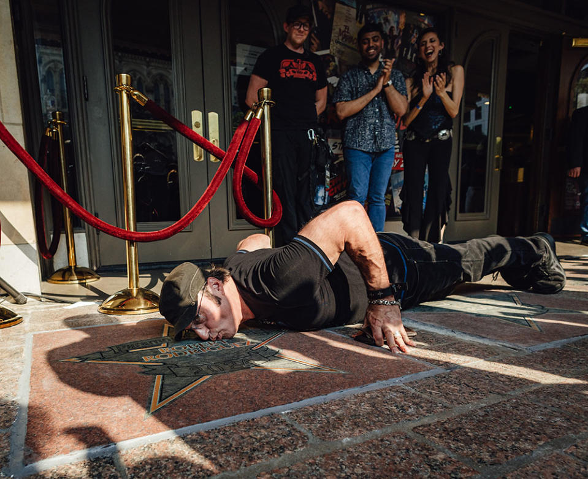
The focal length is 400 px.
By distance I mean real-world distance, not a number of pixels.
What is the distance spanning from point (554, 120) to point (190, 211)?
672cm

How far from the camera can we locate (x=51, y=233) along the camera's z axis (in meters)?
4.02

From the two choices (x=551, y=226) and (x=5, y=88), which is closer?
(x=5, y=88)

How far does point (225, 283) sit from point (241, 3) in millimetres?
3773

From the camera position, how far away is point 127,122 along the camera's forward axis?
252 centimetres

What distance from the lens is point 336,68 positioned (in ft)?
16.4

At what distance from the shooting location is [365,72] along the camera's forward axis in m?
3.88

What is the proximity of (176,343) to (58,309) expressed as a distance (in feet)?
4.15

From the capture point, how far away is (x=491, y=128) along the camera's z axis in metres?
6.16

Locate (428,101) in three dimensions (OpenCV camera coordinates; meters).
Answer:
(1.34, -1.37, 3.93)

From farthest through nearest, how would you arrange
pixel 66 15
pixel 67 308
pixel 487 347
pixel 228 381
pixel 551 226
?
pixel 551 226 > pixel 66 15 > pixel 67 308 > pixel 487 347 > pixel 228 381

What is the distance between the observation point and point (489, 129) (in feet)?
20.2

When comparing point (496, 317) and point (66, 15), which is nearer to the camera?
point (496, 317)

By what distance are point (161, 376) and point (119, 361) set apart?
0.30m

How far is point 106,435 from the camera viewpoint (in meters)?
1.15

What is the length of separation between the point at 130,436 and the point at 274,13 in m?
4.67

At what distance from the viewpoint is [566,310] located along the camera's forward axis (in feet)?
8.03

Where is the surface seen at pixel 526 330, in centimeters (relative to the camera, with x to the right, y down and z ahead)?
(121, 47, 205)

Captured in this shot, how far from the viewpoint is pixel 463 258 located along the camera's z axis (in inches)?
99.7

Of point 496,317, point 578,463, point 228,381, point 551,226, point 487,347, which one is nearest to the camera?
point 578,463

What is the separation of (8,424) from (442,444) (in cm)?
131

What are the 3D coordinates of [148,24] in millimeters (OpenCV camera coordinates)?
(-1509, -2226, 4086)

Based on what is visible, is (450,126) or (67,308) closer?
(67,308)
